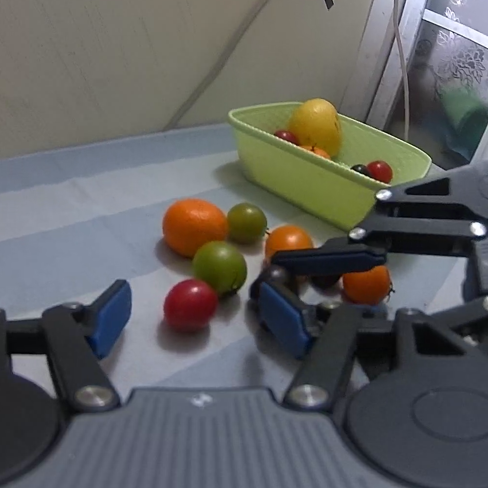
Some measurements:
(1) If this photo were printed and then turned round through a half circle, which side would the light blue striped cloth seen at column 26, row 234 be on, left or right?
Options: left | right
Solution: right
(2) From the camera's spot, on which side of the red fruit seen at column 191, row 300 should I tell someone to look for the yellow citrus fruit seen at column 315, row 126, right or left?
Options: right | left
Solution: right
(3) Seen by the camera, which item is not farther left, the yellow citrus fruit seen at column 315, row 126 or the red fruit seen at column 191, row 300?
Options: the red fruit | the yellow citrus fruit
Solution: the yellow citrus fruit
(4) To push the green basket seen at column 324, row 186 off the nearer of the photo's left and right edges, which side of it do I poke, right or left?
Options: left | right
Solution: left
